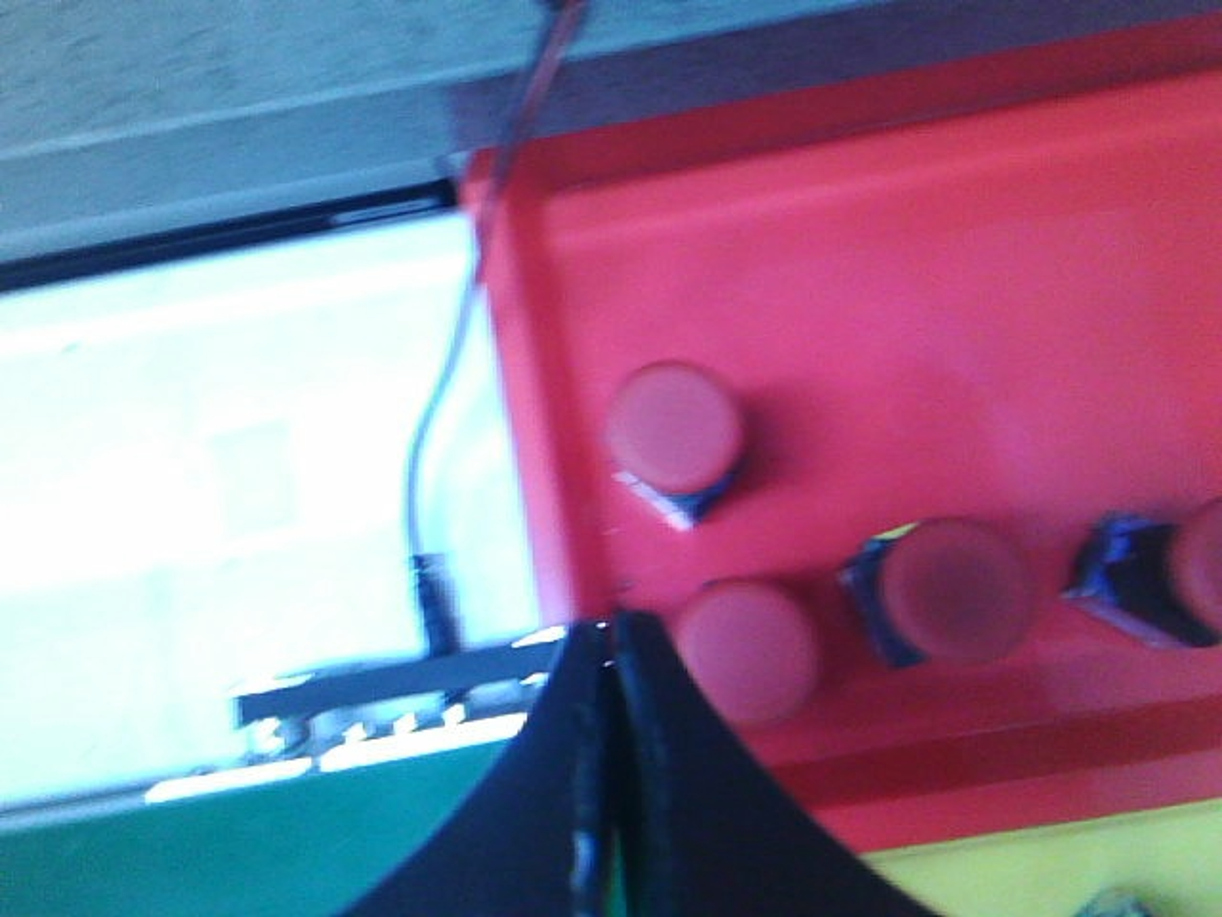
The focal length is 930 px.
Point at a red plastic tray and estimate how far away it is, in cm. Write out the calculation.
Position in the image: (961, 314)
Edges: (854, 134), (889, 844)
Apparent size = sqrt((889 - 854)^2 + (844 - 134)^2) = 711 px
Actual size ≈ 24.4 cm
Distance from the camera = focal length * actual size / apparent size = 930 * 24.4 / 711 = 31.9 cm
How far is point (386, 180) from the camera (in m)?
0.351
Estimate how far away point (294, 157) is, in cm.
29.1
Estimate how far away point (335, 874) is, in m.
0.246
